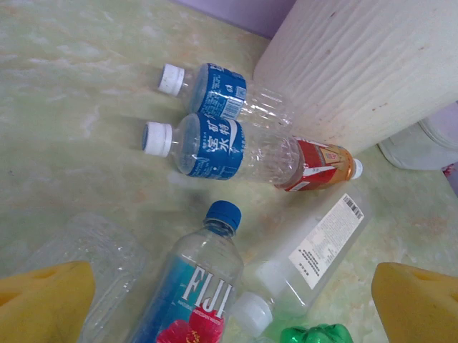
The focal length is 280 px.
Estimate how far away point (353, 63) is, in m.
0.289
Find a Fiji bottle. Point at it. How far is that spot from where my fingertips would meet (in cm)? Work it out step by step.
Where the fingertips would meet: at (232, 259), depth ≈ 9.5 cm
Fiji bottle: at (193, 293), depth ≈ 18.9 cm
Forward = object depth − fingertip depth = 18.9 − 9.5 = 9.4 cm
Right of the fingertips ≈ -2.5 cm
Down from the fingertips ≈ 5.3 cm
Total distance = √(forward² + right² + down²) = √(9.4² + (-2.5)² + 5.3²) = 11.1 cm
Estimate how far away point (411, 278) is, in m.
0.077
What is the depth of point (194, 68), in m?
0.380
